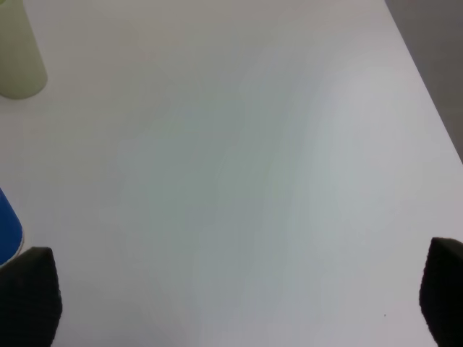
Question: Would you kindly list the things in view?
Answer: White surface, pale green object, blue object, black gripper fingers

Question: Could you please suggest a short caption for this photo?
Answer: Mostly empty white tabletop

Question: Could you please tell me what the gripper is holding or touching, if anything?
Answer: The gripper doesn't appear to be holding or touching anything.

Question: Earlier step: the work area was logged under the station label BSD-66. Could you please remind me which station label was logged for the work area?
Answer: BSD-66

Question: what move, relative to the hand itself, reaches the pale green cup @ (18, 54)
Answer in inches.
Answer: left 7.7 inches, then up 0.9 inches, then forward 12.4 inches

